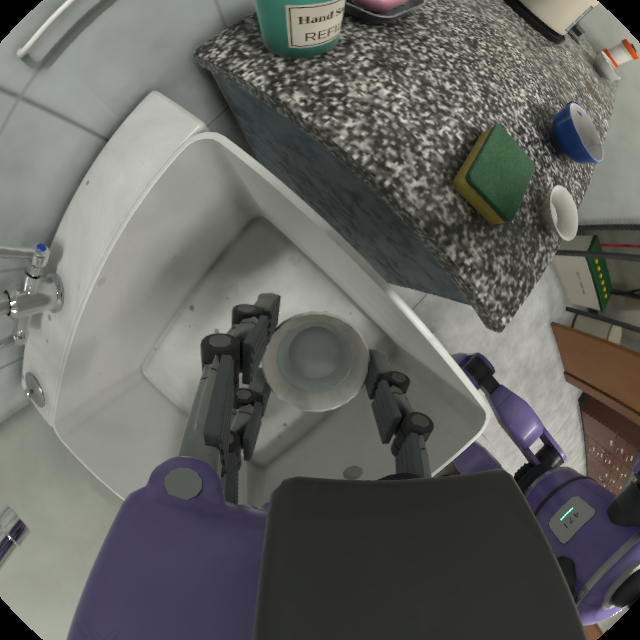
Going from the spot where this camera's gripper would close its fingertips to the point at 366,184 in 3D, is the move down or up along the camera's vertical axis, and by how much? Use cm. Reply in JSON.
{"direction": "up", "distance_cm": 17.7}

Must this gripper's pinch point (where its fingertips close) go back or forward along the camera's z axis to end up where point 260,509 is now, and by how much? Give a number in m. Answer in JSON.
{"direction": "back", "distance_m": 0.112}

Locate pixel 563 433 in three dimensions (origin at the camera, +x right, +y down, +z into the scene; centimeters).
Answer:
(229.3, 106.9, 144.2)

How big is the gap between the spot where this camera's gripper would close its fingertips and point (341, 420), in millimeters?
442

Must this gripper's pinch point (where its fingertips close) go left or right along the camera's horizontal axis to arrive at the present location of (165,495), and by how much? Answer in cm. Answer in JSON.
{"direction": "left", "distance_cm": 2.7}

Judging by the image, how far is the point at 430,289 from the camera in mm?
376

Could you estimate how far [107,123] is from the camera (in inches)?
6.08

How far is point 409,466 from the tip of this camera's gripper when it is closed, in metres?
0.080

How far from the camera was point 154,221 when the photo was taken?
0.238m

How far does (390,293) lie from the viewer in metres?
0.225

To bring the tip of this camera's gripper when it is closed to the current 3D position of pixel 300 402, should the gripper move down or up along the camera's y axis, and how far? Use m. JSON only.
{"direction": "down", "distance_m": 0.024}

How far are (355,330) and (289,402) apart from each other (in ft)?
0.209

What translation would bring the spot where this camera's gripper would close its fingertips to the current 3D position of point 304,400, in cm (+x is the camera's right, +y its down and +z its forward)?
(-1.1, 2.4, 1.5)

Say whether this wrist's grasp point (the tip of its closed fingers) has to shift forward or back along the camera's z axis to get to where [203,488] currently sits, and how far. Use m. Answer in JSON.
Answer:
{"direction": "back", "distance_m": 0.115}

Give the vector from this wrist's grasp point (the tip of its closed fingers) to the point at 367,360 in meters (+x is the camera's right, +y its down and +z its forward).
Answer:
(0.029, -0.006, 0.004)

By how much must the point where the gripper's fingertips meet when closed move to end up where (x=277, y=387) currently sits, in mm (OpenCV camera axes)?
(-28, 13, 9)

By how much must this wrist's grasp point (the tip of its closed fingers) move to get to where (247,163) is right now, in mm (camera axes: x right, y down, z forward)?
(-66, -172, 43)

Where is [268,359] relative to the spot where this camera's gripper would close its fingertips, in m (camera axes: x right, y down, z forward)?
(-0.032, -0.006, 0.005)

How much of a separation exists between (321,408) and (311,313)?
0.211ft

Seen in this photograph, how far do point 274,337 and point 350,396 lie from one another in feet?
0.204
